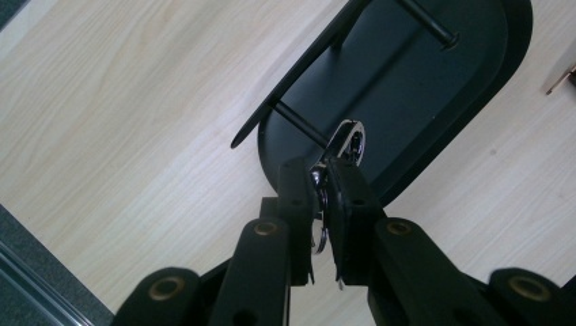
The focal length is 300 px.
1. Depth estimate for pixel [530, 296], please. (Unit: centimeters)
5.3
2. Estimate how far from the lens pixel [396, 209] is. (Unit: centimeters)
30.3
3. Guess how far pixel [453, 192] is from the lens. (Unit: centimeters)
30.1
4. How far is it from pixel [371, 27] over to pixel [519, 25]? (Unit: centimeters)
14.8
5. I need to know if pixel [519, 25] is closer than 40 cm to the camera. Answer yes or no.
Yes
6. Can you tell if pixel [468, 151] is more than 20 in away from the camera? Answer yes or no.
No
